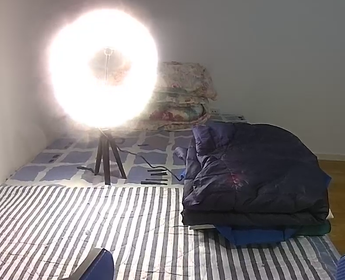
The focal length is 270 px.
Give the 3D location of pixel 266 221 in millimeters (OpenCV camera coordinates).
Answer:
(169, 149, 457)

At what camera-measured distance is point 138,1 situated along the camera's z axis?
149.9 centimetres

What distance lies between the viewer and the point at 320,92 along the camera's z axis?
65.19 inches

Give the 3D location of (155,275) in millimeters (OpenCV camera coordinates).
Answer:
(-38, 232, 427)

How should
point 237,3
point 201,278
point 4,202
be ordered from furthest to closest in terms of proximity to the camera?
point 237,3 → point 4,202 → point 201,278

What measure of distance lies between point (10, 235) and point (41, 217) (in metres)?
0.10

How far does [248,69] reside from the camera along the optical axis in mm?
1618

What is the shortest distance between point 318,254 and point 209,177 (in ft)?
0.86

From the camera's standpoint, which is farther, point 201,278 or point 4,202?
point 4,202

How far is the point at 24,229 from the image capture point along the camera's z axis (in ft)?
1.77

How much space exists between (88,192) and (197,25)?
123.5cm

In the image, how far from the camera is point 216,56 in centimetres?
159.4

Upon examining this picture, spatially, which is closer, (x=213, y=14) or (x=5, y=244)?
(x=5, y=244)

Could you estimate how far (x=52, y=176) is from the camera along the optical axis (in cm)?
81.9

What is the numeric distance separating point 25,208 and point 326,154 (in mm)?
1938

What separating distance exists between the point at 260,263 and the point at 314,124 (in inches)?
61.99

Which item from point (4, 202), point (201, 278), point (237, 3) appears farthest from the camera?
point (237, 3)

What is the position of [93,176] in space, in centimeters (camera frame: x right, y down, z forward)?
(-25.6, 11.1, 83.5)

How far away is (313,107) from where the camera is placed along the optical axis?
1.69 m

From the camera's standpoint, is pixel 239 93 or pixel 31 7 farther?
pixel 239 93

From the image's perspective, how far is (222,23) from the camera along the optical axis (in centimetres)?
153.9

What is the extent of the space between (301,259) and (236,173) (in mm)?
211

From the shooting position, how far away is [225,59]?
5.251ft
